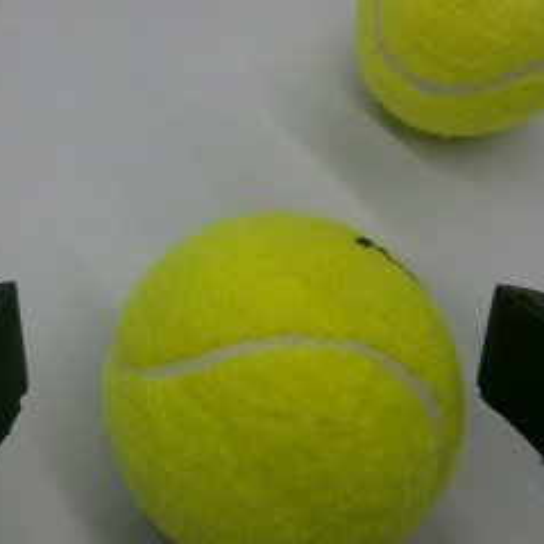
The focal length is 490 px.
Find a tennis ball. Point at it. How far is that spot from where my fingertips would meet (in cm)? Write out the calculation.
Where the fingertips would meet: at (248, 300), depth ≈ 11.2 cm
Tennis ball: at (282, 381), depth ≈ 7.0 cm
Ahead = object depth - fingertip depth = 7.0 - 11.2 = -4.2 cm
Right of the fingertips ≈ 0.1 cm
Down from the fingertips ≈ 0.9 cm
Straight-line distance = √(ahead² + right² + down²) = √((-4.2)² + 0.1² + 0.9²) = 4.3 cm
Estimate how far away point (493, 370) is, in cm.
9.0
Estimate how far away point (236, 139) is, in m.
0.162
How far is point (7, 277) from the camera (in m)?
0.143
